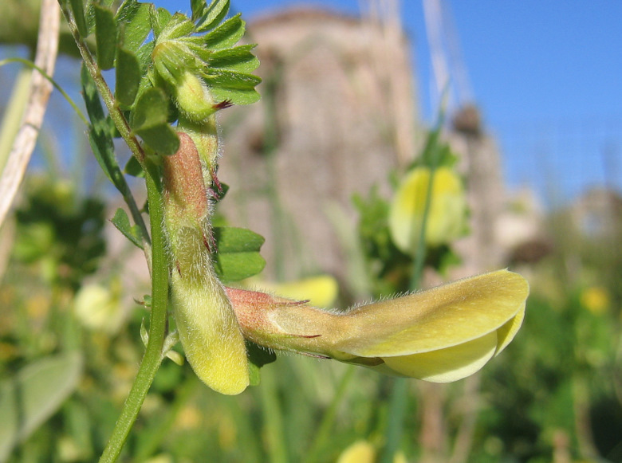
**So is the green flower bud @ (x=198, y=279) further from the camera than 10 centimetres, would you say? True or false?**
false

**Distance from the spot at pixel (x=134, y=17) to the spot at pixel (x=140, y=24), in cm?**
~0.1 centimetres

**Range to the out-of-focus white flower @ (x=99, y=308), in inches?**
~9.0 inches

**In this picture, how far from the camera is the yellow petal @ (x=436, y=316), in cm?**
~8.0 centimetres

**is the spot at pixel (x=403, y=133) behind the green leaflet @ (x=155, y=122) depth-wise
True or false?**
true

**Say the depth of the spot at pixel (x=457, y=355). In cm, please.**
~8.2 centimetres

